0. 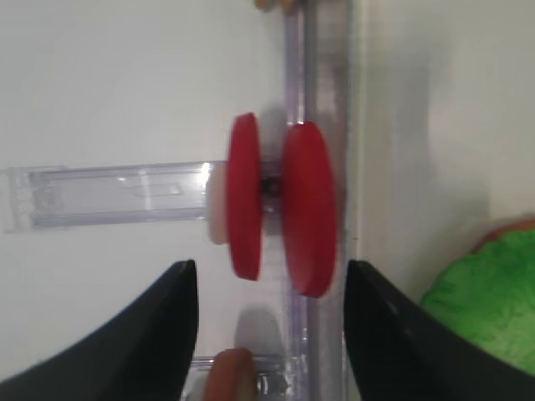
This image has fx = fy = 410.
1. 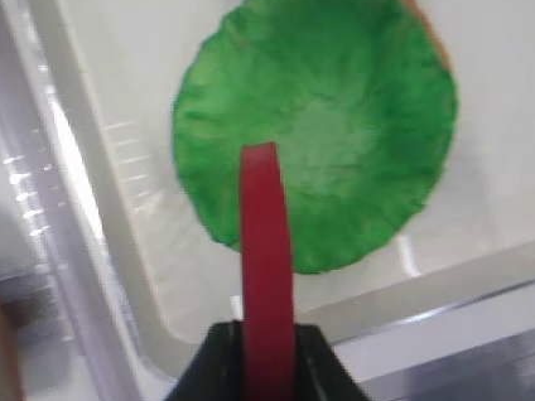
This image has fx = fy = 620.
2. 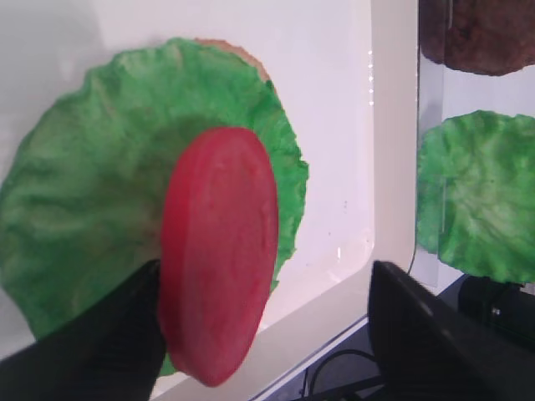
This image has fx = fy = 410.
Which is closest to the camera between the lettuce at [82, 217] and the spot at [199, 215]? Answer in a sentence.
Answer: Between the lettuce at [82, 217] and the spot at [199, 215], the one more in the foreground is the spot at [199, 215].
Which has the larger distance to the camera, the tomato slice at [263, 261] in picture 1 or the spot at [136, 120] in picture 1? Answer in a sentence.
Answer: Ranking the tomato slice at [263, 261] in picture 1 and the spot at [136, 120] in picture 1 by depth, the farther comes out as the spot at [136, 120] in picture 1.
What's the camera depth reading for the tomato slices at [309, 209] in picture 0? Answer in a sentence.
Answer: The distance from the camera to the tomato slices at [309, 209] in picture 0 is 16.8 cm.
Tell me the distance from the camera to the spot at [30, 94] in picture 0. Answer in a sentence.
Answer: The scene depth at the spot at [30, 94] in picture 0 is 24.3 cm.
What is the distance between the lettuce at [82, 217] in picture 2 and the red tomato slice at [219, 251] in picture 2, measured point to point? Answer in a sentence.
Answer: A straight line from the lettuce at [82, 217] in picture 2 to the red tomato slice at [219, 251] in picture 2 would be 4.6 cm long.
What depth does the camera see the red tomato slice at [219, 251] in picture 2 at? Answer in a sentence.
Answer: The scene depth at the red tomato slice at [219, 251] in picture 2 is 11.5 cm.
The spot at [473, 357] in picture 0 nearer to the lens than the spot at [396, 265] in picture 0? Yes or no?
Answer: Yes
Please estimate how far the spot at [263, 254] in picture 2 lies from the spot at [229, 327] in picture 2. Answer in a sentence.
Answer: The direct distance between the spot at [263, 254] in picture 2 and the spot at [229, 327] in picture 2 works out to 2.8 cm.
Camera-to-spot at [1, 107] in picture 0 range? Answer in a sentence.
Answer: The depth of the spot at [1, 107] in picture 0 is 24.5 cm.
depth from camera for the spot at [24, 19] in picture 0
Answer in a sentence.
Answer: The camera's distance to the spot at [24, 19] in picture 0 comes out to 23.7 cm.
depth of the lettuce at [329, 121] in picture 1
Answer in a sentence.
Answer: The lettuce at [329, 121] in picture 1 has a depth from the camera of 26.0 cm.
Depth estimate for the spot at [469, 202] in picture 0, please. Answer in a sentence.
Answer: In camera coordinates, the spot at [469, 202] in picture 0 has a depth of 23.8 cm.
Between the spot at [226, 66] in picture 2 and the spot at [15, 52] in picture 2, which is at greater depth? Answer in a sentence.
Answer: Measured from the camera, the farther of the spot at [226, 66] in picture 2 and the spot at [15, 52] in picture 2 is the spot at [226, 66] in picture 2.
